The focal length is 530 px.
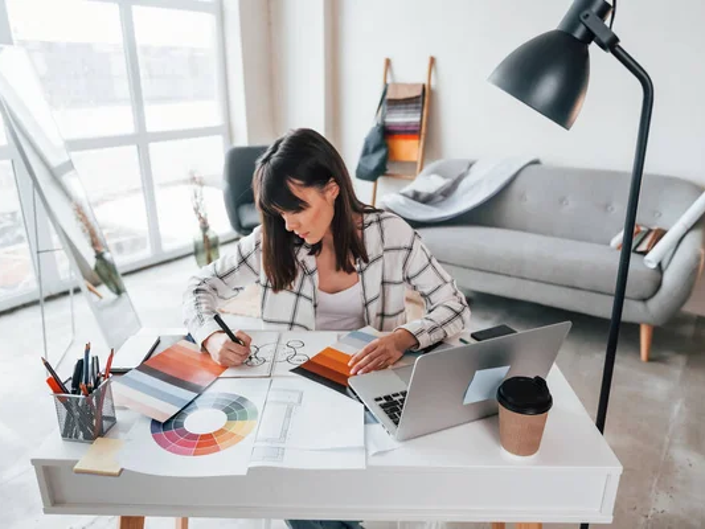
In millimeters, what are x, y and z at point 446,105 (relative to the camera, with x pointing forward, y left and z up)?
(3533, -624, 1061)

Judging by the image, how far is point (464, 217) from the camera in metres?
3.15

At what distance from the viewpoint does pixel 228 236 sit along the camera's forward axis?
4.14 meters

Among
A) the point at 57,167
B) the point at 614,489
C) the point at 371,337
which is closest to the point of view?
the point at 614,489

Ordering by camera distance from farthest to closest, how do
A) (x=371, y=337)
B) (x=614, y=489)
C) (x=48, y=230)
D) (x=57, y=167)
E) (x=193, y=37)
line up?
(x=193, y=37) → (x=48, y=230) → (x=57, y=167) → (x=371, y=337) → (x=614, y=489)

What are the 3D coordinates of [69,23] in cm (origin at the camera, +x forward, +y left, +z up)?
(298, 162, 139)

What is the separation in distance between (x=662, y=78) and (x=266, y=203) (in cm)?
256

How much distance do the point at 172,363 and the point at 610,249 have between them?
91.6 inches

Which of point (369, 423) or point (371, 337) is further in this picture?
point (371, 337)

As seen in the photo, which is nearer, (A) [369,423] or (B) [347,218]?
(A) [369,423]

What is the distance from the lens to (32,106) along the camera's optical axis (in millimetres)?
2058

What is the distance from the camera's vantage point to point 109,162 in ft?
10.9

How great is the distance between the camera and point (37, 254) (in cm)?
205

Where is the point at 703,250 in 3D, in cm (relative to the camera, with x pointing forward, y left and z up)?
(231, -150, 6)

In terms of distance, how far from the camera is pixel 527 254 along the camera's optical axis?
262cm

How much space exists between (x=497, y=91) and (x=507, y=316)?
4.69ft

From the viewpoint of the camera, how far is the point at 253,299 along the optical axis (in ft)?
9.63

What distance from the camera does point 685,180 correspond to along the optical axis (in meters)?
2.74

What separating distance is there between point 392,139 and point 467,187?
0.83 m

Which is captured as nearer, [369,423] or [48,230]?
[369,423]

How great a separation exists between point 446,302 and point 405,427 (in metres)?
0.47

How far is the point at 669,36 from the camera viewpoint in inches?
108

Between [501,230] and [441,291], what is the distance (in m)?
1.82
